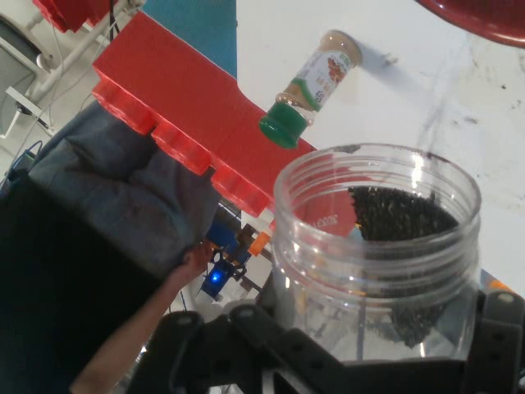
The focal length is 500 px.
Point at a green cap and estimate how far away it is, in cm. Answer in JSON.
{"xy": [283, 125], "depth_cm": 39.1}
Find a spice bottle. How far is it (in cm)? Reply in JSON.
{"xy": [338, 53], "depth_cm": 40.3}
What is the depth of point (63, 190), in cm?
103.1
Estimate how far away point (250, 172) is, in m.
0.93
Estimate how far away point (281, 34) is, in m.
0.47
